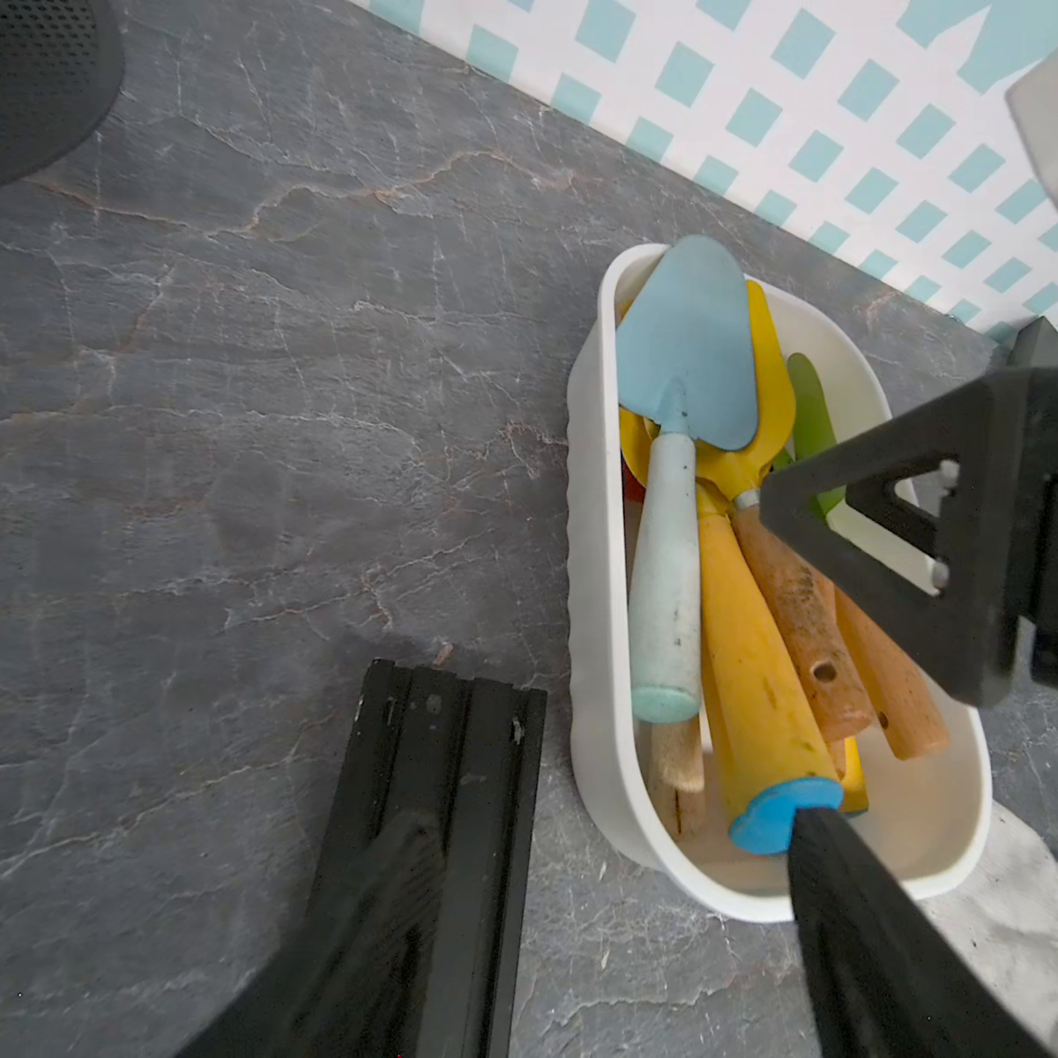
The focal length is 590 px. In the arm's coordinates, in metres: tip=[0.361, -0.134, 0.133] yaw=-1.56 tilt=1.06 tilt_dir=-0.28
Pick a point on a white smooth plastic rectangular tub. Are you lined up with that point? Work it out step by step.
White smooth plastic rectangular tub: pixel (925, 821)
Spot straight below the gripper: (451, 858)
Offset right in the picture: about 0.169 m
Offset up in the picture: about 0.012 m
Picture right, in the arm's axes = (cos(yaw), sin(yaw)) = (cos(-1.56), sin(-1.56)) = (0.011, -1.000)
Picture up, in the arm's axes = (-sin(yaw), cos(yaw)) = (1.000, 0.011)
Move = offset right * picture right + offset up * picture up = 0.169 * (0.011, -1.000) + 0.012 * (1.000, 0.011) = (0.014, -0.169) m
New position = tip + move = (0.361, -0.134) + (0.014, -0.169) = (0.375, -0.303) m
Distance to move = sqrt(0.014^2 + (-0.169)^2) = 0.170 m
Lined up (within 0.02 m)? 0.170 >= 0.02, so no
